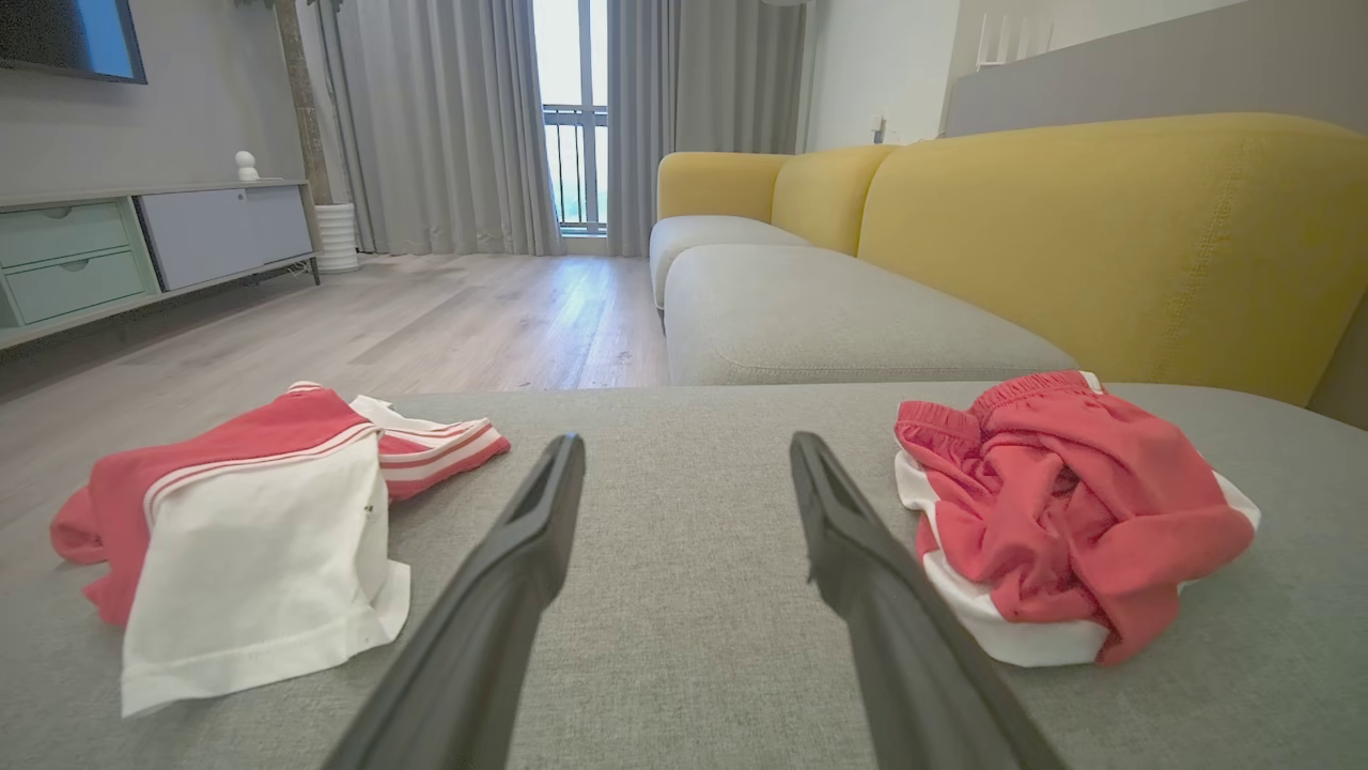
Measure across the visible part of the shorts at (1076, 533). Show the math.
Actual size ≈ 13.9 cm
Edge pixels: (956, 410), (1166, 625)
Size in the image = sqrt((1166 - 956)^2 + (625 - 410)^2) = 301 px
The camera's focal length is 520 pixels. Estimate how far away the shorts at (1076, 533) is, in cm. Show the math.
Distance from the camera = focal length * actual size / size in the image = 520 * 13.9 / 301 = 24.0 cm
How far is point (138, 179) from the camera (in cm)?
192.8
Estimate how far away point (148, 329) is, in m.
1.845
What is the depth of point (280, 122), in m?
2.707
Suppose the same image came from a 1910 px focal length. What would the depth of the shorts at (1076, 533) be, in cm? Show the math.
Distance from the camera = focal length * actual size / size in the image = 1910 * 13.9 / 301 = 88.2 cm
